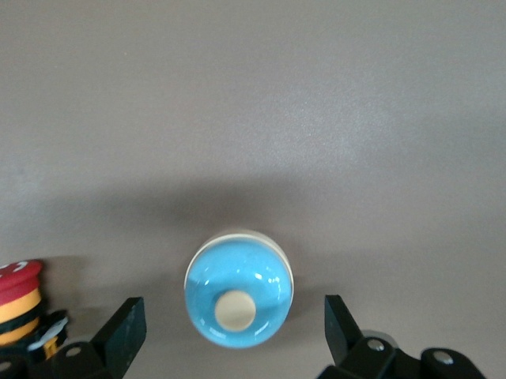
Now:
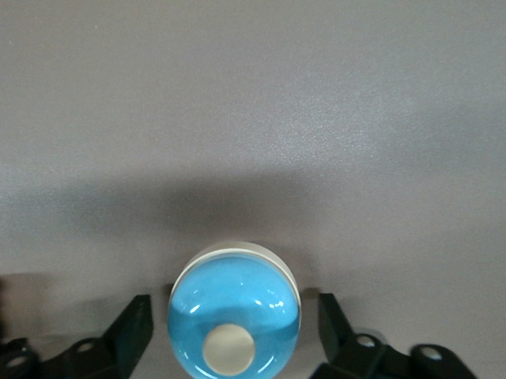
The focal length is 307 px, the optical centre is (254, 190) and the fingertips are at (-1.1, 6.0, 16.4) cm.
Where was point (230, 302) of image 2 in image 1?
[236, 275]
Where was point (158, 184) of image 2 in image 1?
[175, 182]
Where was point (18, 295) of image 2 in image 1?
[59, 274]
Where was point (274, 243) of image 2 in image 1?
[272, 231]
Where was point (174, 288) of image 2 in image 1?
[189, 266]
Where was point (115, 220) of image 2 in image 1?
[140, 212]
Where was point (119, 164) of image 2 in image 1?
[143, 165]
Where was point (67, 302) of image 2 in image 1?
[100, 280]
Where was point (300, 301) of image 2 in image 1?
[292, 278]
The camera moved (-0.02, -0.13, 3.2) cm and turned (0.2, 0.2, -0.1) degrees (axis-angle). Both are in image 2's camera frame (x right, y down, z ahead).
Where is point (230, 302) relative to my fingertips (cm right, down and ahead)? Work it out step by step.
In image 1: (236, 275)
Lens distortion: small
Corrected for the turn = (236, 275) rotated by (-0.2, -0.2, 0.1) degrees = (235, 276)
Disparity in y = 276 − 302 = -26 px
Pixels from centre = 276 − 190 = 86 px
Depth = (focal length × move down − pixels from centre × move ahead) ÷ disparity = (307 × (-0.13) − 86 × 3.2) ÷ (-26) = (-39.91 − 275.2) ÷ (-26) = -315.11 ÷ (-26) = 12.1 cm
Right of the camera = (x − centre x) × depth ÷ focal length = (230 − 254) × 12.1 ÷ 307 = -0.9 cm
Down from the camera = (y − centre y) × depth ÷ focal length = (302 − 190) × 12.1 ÷ 307 = 4.4 cm
From the fingertips = (right, down, depth) − fingertips = (-0.9, 4.4, 12.1) − (-1.1, 6.0, 16.4) = (0.2, -1.6, -4.3) cm
Is that point where the fingertips would close? no
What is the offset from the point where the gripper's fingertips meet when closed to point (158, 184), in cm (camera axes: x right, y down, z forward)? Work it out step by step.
In image 1: (175, 182)
Lens distortion: small
Corrected for the turn = (175, 182) rotated by (-0.2, -0.2, 0.1) degrees = (174, 183)
Disparity in x = 174 − 158 = 16 px
Pixels from centre = 174 − 254 = -80 px
Depth = (focal length × move right − pixels from centre × move ahead) ÷ disparity = (307 × (-0.02) − (-80) × 3.2) ÷ 16 = (-6.14 − (-256)) ÷ 16 = 249.86 ÷ 16 = 15.6 cm
Right of the camera = (x − centre x) × depth ÷ focal length = (158 − 254) × 15.6 ÷ 307 = -4.9 cm
Down from the camera = (y − centre y) × depth ÷ focal length = (184 − 190) × 15.6 ÷ 307 = -0.3 cm
From the fingertips = (right, down, depth) − fingertips = (-4.9, -0.3, 15.6) − (-1.1, 6.0, 16.4) = (-3.8, -6.3, -0.8) cm
Is that point where the fingertips would close? no
